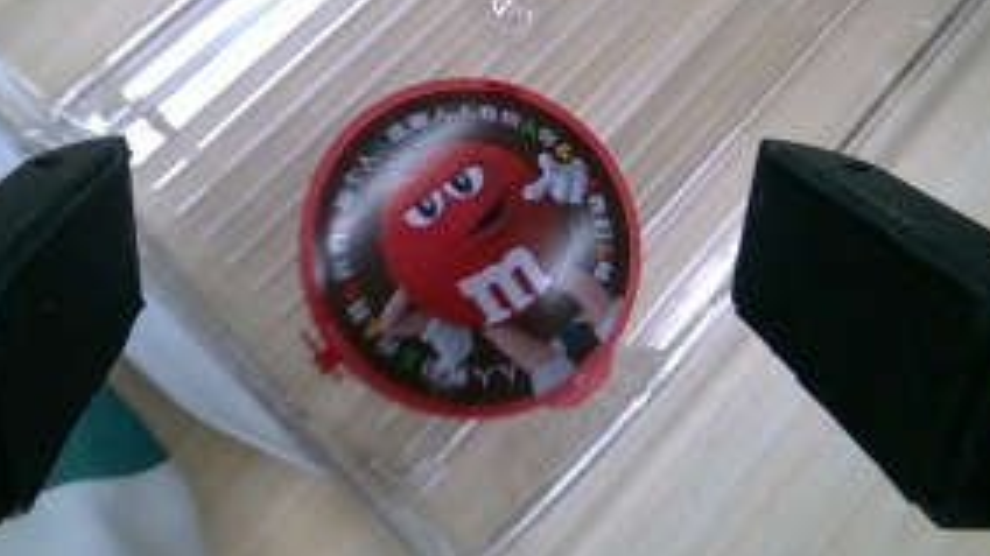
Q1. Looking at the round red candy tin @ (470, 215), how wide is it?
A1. Roughly 62 millimetres.

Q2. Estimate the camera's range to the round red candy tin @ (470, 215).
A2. Roughly 140 millimetres.

